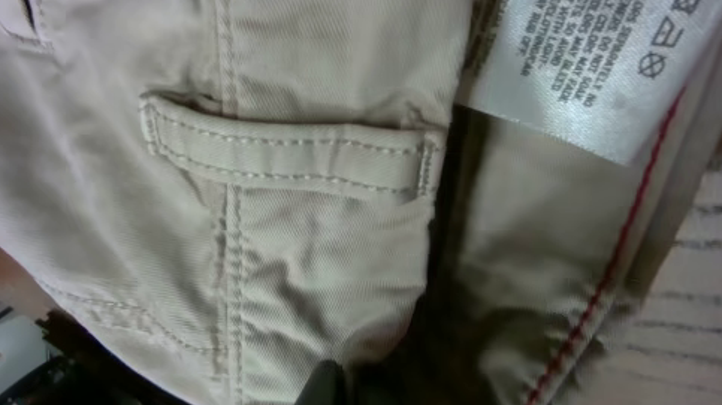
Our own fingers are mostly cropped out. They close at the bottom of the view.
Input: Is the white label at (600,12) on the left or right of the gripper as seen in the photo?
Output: The answer is right.
